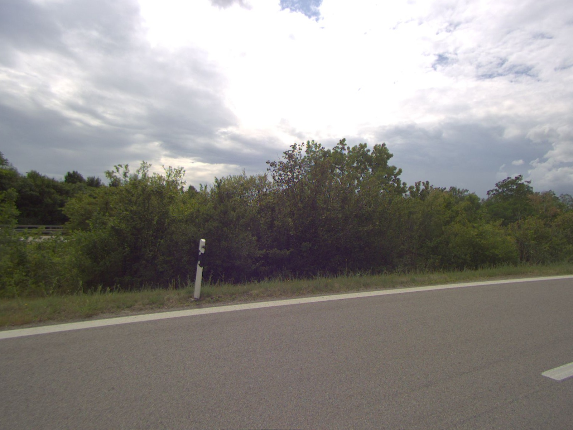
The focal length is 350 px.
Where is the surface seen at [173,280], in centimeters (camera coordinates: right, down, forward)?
(-378, 208, 1157)

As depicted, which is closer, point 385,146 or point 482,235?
point 482,235

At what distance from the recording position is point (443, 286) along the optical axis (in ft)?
26.3

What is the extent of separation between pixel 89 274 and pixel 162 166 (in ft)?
17.1

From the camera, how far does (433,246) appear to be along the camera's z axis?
16.9m

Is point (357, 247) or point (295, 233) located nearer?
point (295, 233)

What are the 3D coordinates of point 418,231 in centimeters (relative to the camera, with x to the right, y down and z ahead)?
(653, 77, 1780)

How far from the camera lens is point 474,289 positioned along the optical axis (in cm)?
767

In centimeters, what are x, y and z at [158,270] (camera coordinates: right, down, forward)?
(-469, 194, 1264)

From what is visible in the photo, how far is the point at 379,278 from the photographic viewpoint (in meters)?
8.48

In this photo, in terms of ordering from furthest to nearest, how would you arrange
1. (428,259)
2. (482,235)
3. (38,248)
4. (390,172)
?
(390,172) → (482,235) → (428,259) → (38,248)

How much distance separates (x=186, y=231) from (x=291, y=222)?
386 cm

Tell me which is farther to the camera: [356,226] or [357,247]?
[357,247]

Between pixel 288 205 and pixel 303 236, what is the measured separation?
154 centimetres

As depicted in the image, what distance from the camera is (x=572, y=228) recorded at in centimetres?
2437

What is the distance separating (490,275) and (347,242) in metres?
5.11

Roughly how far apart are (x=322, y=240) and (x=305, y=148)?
12.8 meters

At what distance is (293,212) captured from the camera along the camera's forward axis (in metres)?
12.8

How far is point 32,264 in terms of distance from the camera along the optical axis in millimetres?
10793

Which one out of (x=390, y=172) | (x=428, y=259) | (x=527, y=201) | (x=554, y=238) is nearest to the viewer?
(x=428, y=259)

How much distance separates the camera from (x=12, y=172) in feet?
172

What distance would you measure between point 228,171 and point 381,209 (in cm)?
810

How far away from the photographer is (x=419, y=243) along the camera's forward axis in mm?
19499
